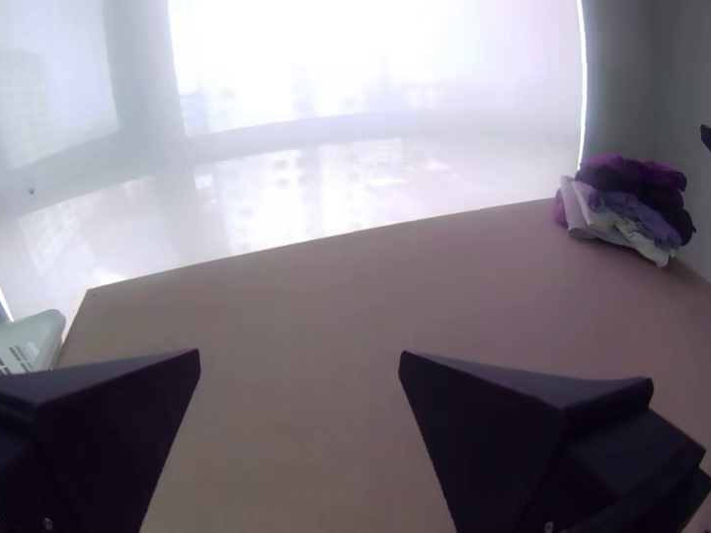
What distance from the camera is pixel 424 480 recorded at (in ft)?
0.77

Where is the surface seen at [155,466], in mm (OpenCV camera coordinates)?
(-49, 52, 65)

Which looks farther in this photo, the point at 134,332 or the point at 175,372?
the point at 134,332

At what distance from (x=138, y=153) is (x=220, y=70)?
0.24 m

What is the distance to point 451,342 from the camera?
37.6cm

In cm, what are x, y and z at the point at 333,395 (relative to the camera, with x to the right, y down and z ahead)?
(-1.9, 12.5, 31.5)

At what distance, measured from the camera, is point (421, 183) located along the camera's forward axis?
853mm

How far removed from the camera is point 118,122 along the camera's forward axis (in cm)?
50.9

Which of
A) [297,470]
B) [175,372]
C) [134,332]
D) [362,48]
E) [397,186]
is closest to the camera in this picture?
[175,372]

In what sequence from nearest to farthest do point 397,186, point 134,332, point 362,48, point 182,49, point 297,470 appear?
1. point 297,470
2. point 134,332
3. point 182,49
4. point 362,48
5. point 397,186

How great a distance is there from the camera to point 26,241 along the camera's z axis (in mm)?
506

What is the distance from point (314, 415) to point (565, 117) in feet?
3.98

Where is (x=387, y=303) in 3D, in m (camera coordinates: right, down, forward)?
(0.042, 0.048, 0.443)

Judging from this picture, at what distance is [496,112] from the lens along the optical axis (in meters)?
0.85

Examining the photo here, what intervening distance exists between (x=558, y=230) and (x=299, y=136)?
59.1 centimetres

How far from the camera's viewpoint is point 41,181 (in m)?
0.47

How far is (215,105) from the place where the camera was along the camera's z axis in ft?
1.92

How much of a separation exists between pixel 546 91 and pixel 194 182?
107.6 centimetres

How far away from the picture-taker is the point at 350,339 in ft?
1.26

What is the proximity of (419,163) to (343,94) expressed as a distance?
10.30 inches

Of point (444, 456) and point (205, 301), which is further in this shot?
point (205, 301)

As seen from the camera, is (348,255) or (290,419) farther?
(348,255)

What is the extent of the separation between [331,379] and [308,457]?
9.2 cm
